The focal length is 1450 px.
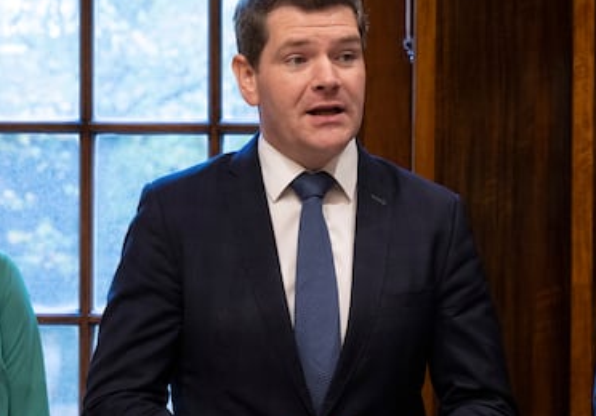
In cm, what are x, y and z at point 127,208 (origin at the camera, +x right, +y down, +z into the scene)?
(-38, 0, 328)

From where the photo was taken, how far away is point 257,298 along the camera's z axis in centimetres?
225

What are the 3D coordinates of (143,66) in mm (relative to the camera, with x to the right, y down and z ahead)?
(-344, -316, 3268)

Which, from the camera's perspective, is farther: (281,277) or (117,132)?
(117,132)

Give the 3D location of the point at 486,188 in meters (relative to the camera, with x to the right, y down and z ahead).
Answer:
(0.39, -0.04, 3.01)

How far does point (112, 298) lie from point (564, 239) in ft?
3.60

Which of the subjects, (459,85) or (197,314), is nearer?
(197,314)

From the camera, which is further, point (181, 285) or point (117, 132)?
point (117, 132)

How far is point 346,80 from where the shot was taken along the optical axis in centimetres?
232

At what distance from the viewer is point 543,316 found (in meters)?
3.01

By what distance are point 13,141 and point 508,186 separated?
111cm

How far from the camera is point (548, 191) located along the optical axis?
301 cm

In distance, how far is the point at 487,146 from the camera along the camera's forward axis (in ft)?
9.88

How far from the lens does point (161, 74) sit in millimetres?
3264

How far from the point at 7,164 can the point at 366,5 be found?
878 millimetres

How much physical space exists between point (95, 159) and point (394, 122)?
68cm

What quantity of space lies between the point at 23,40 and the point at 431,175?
38.9 inches

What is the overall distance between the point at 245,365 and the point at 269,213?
258 mm

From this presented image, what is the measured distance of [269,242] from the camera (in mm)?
2300

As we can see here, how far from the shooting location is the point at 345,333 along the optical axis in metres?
2.25

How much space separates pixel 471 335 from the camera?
231 cm
